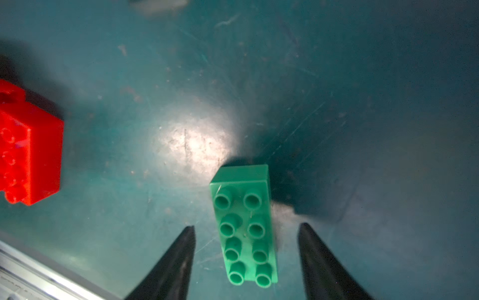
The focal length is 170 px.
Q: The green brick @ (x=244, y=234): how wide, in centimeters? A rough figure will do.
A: It measures about 3 centimeters.
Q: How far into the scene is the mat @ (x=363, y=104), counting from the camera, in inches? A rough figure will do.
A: 3 inches from the camera.
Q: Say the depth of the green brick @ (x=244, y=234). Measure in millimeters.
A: I'd say 96 millimeters.
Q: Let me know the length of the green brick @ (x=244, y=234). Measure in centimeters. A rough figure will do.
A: Roughly 7 centimeters.
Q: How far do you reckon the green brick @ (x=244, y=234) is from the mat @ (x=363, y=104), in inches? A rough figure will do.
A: Somewhere around 4 inches.
